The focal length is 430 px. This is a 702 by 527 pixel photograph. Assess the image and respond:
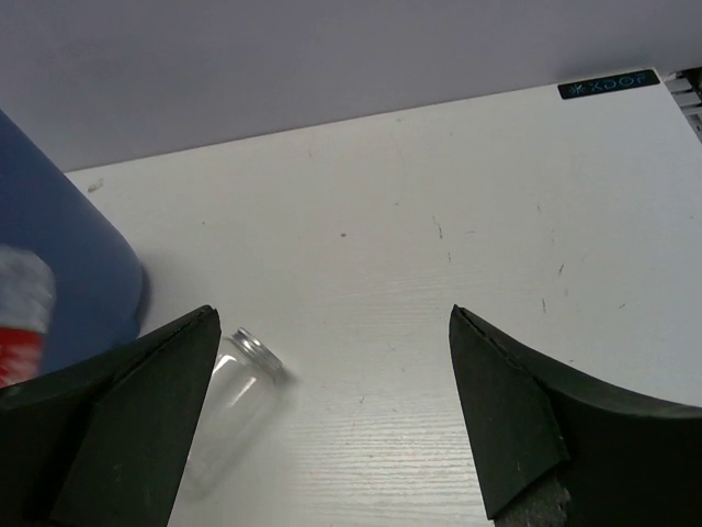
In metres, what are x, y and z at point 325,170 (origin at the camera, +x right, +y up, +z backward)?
(-0.035, 0.133, -0.578)

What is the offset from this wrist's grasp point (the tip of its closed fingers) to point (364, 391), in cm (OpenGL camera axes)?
(1.8, -9.4, -24.2)

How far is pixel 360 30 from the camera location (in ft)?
1.718

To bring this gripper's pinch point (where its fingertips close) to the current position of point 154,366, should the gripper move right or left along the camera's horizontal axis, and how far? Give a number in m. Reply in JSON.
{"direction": "left", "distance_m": 0.041}

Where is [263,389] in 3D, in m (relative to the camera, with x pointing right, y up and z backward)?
(-0.085, -0.116, -0.418)

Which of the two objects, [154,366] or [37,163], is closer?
[154,366]

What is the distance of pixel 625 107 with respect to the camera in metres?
0.503

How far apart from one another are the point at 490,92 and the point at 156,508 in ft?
1.990

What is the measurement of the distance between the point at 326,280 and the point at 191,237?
21.8 centimetres

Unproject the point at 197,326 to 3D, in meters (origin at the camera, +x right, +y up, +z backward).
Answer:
(-0.047, -0.017, -0.130)

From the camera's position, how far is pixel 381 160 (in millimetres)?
561

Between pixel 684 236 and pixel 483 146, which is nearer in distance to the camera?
pixel 684 236

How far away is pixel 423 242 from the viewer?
1.540 feet

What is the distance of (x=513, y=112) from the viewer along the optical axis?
547mm

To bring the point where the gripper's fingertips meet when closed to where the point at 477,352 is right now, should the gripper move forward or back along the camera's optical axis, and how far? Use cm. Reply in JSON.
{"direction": "back", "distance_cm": 3.2}

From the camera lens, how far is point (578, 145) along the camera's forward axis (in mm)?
490

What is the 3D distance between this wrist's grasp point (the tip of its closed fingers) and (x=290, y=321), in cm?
31.4

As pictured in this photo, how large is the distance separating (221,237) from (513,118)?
405 mm

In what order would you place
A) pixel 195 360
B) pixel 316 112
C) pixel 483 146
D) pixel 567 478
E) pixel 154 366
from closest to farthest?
pixel 567 478, pixel 154 366, pixel 195 360, pixel 483 146, pixel 316 112

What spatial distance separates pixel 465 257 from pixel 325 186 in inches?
8.47

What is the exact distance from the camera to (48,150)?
72.1 cm

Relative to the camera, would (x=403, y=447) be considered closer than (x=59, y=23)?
Yes

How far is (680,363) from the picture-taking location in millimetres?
335

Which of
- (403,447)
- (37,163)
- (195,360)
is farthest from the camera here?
(37,163)

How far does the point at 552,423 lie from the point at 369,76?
573mm

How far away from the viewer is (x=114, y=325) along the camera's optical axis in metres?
0.469

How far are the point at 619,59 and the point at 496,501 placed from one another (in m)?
0.612
